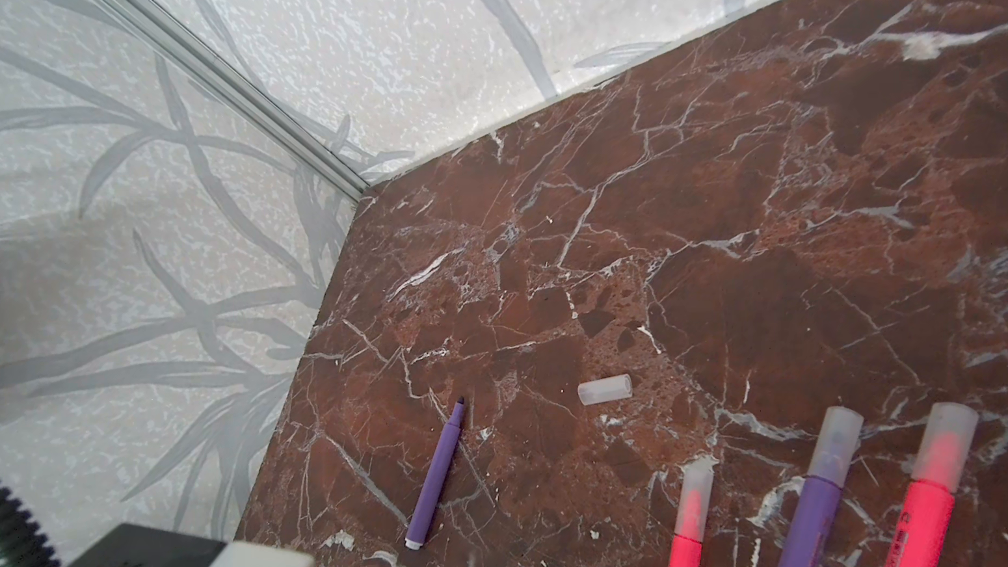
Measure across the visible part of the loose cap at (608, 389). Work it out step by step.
True size ≈ 3.8 cm
Edges: (579, 396), (631, 385)
Size in the image = √((631 − 579)² + (396 − 385)²) = 53 px
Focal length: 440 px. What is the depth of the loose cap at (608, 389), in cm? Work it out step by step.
Depth = focal length × true size ÷ size in the image = 440 × 3.8 ÷ 53 = 31.5 cm
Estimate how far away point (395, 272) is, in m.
0.57
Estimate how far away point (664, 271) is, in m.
0.33
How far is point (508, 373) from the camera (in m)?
0.39
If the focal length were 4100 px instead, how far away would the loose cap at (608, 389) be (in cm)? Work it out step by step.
Depth = focal length × true size ÷ size in the image = 4100 × 3.8 ÷ 53 = 294.0 cm
